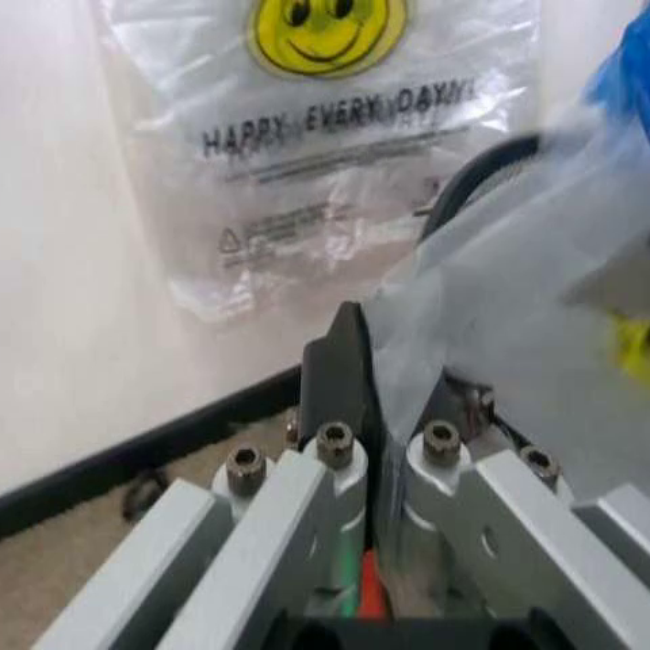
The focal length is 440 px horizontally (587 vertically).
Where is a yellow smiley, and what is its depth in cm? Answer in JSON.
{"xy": [302, 37], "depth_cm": 34.3}
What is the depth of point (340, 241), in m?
0.406
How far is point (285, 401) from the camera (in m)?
0.590
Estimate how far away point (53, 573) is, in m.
0.487
